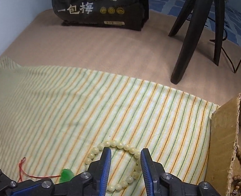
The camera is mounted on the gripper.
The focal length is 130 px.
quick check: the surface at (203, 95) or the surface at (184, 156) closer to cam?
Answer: surface at (184, 156)
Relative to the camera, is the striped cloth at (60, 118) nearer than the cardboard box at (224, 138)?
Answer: nope
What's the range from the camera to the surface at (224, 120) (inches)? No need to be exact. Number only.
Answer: 4
